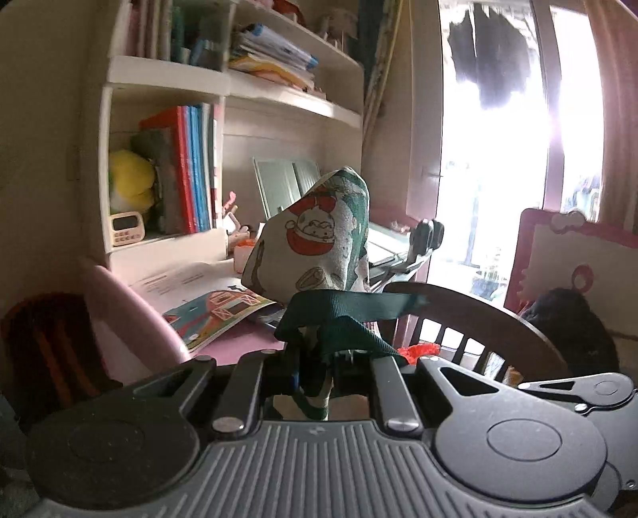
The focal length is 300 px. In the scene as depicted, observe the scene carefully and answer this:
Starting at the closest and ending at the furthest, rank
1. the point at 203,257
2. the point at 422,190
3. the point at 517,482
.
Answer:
the point at 517,482
the point at 203,257
the point at 422,190

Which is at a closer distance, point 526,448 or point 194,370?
point 526,448

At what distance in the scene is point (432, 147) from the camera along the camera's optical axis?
1.254 meters

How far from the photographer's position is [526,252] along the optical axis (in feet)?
3.274

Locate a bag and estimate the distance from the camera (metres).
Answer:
(319, 234), 0.133 metres

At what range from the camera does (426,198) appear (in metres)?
1.336

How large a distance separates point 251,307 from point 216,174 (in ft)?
1.226

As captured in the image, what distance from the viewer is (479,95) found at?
52.64 inches

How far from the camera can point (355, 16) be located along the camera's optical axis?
1.045 meters

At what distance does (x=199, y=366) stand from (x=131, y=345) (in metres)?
0.502

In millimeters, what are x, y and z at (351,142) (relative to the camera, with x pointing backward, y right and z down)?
(-1287, 159, -558)

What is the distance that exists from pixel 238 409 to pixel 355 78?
141.8 centimetres

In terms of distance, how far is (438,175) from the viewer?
1.292 meters

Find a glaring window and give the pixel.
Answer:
(499, 159)

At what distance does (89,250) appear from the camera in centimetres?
54.3

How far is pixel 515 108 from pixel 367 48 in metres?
0.857

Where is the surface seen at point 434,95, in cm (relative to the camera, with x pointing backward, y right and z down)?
(-117.2, 55.8, -80.0)

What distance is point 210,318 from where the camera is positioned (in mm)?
409

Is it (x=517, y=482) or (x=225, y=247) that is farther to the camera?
(x=225, y=247)
